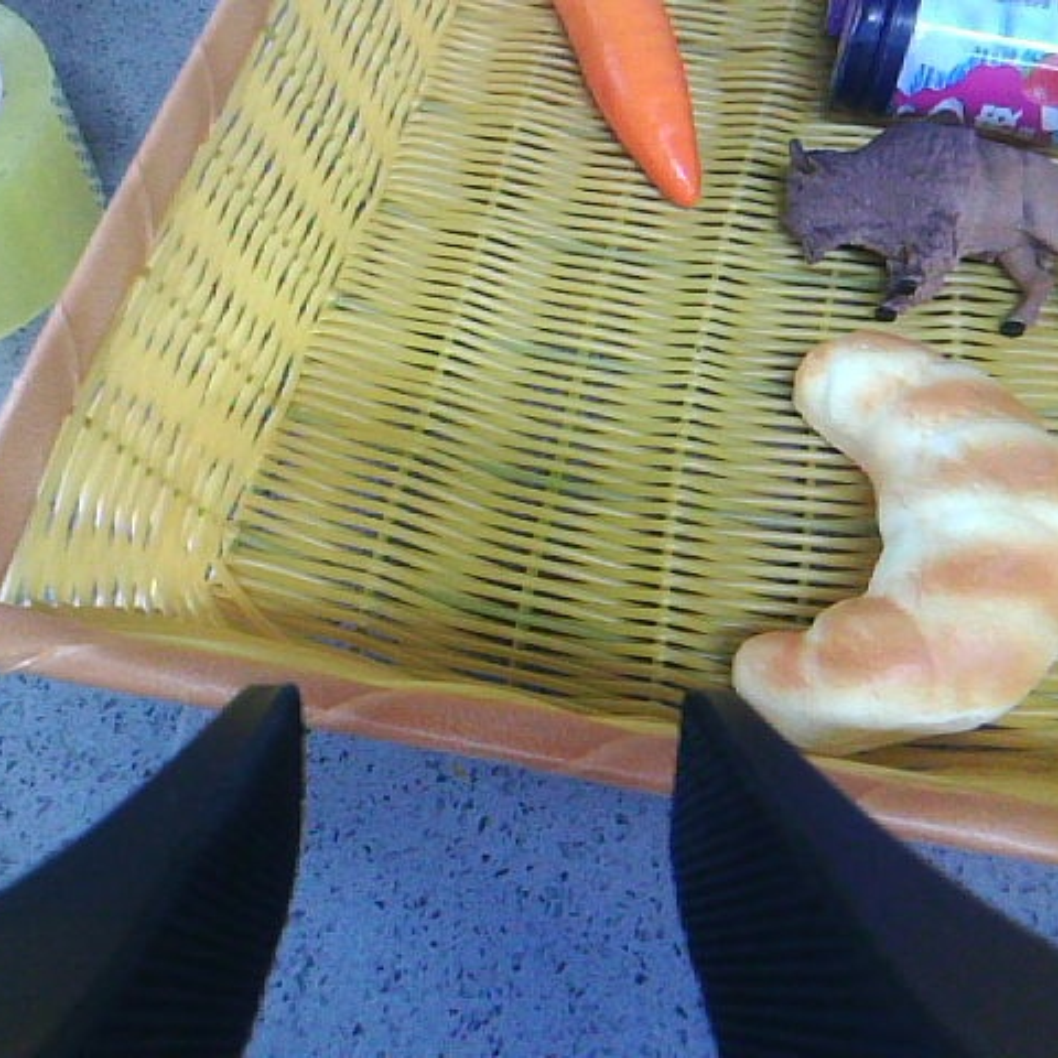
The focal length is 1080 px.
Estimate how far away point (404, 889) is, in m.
0.249
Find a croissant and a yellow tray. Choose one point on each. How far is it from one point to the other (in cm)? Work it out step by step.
Croissant: pixel (990, 567), depth ≈ 23.9 cm
Yellow tray: pixel (397, 417), depth ≈ 29.9 cm
Difference across the image ≈ 14.0 cm
Depth difference = 29.9 - 23.9 = 6.0 cm
Total distance = √(difference across the image² + depth difference²) = √(14.0² + 6.0²) = 15.2 cm
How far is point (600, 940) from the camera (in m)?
0.244
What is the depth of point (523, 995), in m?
0.239
